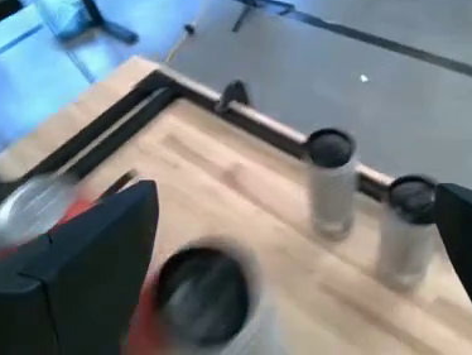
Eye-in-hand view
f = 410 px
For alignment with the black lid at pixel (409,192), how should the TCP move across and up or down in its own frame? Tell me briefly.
You'd move 4.8 inches right and 5.3 inches down.

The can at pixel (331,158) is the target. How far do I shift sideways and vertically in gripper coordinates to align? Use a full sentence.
It's 2.1 inches right and 4.8 inches down in the gripper's frame.

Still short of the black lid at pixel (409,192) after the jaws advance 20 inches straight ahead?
no

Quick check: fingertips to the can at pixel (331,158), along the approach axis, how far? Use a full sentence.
The remaining forward travel before the fingers are even with the can at pixel (331,158) is 11.3 inches.

